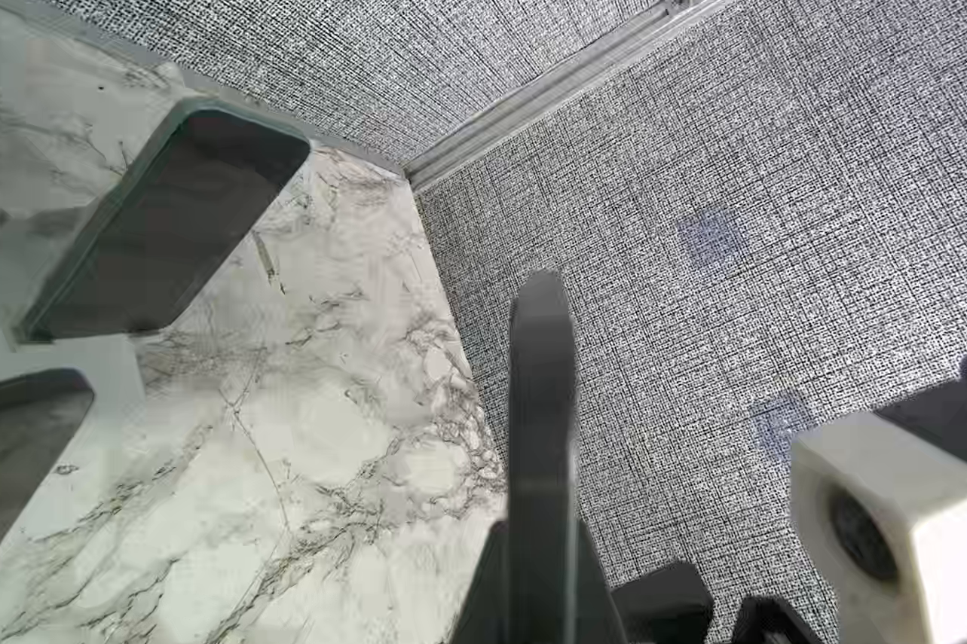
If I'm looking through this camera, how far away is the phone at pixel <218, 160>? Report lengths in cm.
Looking through the camera, the phone at pixel <218, 160> is about 23.5 centimetres away.
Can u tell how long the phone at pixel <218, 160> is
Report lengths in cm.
The overall length of the phone at pixel <218, 160> works out to 14.6 centimetres.
